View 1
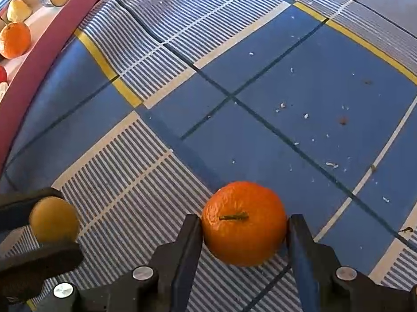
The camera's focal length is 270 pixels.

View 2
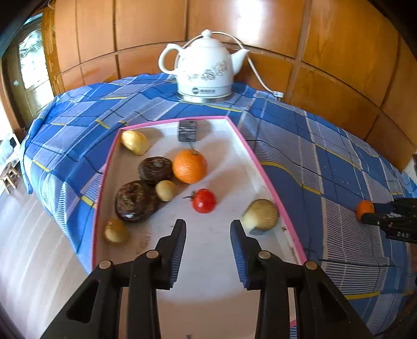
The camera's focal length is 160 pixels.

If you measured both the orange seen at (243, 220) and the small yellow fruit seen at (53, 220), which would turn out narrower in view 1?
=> the small yellow fruit
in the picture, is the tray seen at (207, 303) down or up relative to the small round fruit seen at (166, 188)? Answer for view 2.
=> down
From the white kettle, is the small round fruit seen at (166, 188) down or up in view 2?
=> down
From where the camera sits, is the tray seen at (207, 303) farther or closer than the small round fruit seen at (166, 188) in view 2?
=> closer
